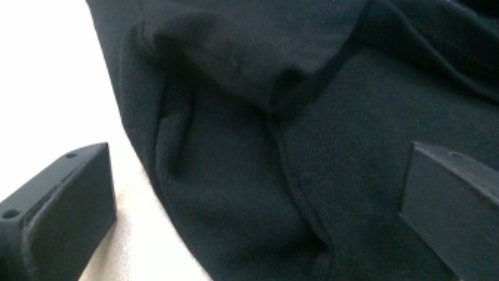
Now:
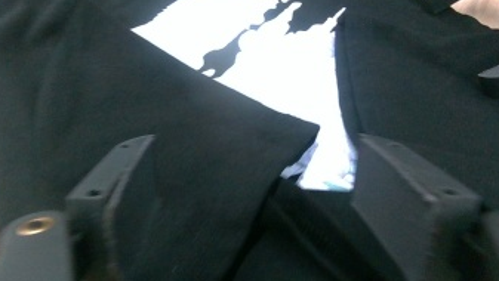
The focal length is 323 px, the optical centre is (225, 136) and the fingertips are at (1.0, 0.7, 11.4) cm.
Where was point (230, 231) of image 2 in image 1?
[336, 24]
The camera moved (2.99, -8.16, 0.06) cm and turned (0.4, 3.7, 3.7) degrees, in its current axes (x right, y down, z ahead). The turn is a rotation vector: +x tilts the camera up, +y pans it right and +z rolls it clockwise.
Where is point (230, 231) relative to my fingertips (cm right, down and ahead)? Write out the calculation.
Same point in image 1: (336, 24)
Lens distortion: small
Corrected for the turn = (336, 24) rotated by (-0.4, -3.7, -3.7) degrees = (306, 23)
Shift in y = 23 - 231 = -208 px
Pixels from centre = 23 - 136 = -113 px
Depth = (focal length * move down - pixels from centre * move ahead) / shift = (323 * (-8.16) - (-113) * 0.06) / (-208) = (-2635.68 - (-6.78)) / (-208) = -2628.9 / (-208) = 12.6 cm
Right of the camera = (x - centre x) * depth / focal length = (230 - 225) * 12.6 / 323 = 0.2 cm
Down from the camera = (y - centre y) * depth / focal length = (231 - 136) * 12.6 / 323 = 3.7 cm
From the fingertips = (right, down, depth) - fingertips = (0.2, 3.7, 12.6) - (1.0, 0.7, 11.4) = (-0.8, 3.0, 1.2) cm
Between the fingers? no
